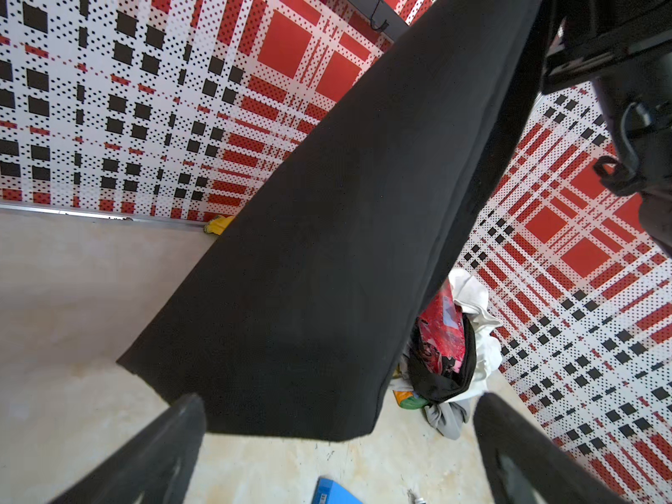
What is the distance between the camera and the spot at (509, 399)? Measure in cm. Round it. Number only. 71
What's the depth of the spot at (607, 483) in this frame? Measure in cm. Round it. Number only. 65
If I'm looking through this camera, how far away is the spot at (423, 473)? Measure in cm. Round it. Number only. 45
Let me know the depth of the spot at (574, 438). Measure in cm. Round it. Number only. 69
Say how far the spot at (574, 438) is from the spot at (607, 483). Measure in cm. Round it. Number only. 9
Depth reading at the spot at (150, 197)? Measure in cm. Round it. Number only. 53
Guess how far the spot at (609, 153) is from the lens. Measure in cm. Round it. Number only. 67
